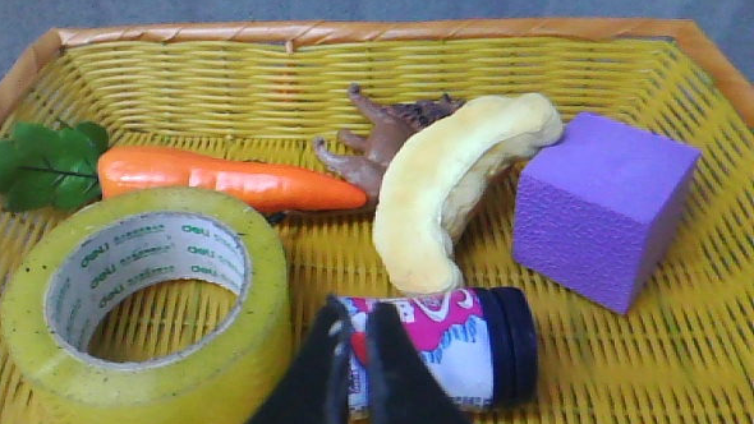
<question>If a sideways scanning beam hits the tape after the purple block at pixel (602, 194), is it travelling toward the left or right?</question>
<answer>left</answer>
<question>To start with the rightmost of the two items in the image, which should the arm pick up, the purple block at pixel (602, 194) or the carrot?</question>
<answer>the purple block</answer>
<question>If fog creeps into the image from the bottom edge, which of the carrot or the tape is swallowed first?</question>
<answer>the tape</answer>
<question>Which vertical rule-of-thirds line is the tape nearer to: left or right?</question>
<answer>left</answer>
